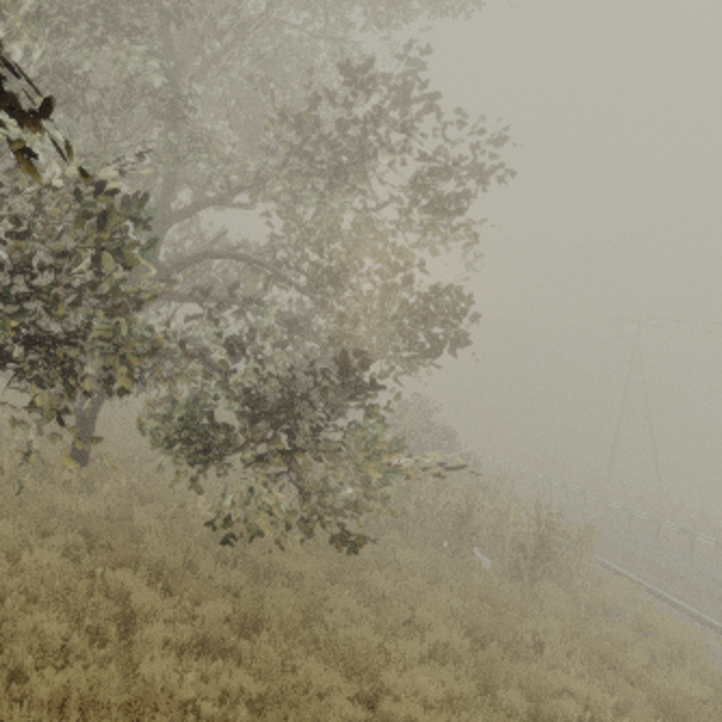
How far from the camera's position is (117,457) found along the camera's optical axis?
16.1 meters

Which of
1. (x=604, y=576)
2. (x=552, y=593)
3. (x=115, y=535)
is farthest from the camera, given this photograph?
(x=604, y=576)

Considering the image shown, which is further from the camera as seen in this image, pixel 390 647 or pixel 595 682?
pixel 595 682

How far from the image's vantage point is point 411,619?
11330 millimetres

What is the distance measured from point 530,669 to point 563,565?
8.21m

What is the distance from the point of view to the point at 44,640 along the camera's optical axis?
6.74m

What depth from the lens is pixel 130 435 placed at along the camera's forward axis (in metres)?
19.4

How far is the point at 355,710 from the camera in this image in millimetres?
7513

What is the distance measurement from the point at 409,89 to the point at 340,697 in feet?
28.5

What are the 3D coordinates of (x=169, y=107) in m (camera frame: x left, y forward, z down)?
(3.37, 11.27, -4.46)

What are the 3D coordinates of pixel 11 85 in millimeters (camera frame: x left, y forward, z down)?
(5008, 8832, -3946)

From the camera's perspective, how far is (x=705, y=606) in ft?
63.1

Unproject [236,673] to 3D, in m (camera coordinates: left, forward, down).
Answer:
(1.28, 7.07, 2.98)

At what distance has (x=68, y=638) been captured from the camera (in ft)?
23.7

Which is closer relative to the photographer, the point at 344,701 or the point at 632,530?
the point at 344,701

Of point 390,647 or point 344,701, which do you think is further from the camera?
point 390,647

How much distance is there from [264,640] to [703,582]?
17808mm

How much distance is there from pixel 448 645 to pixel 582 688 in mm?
1794

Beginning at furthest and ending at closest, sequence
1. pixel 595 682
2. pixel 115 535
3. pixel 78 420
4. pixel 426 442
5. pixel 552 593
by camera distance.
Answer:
pixel 426 442 → pixel 552 593 → pixel 78 420 → pixel 595 682 → pixel 115 535

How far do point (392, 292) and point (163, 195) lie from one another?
5.29m
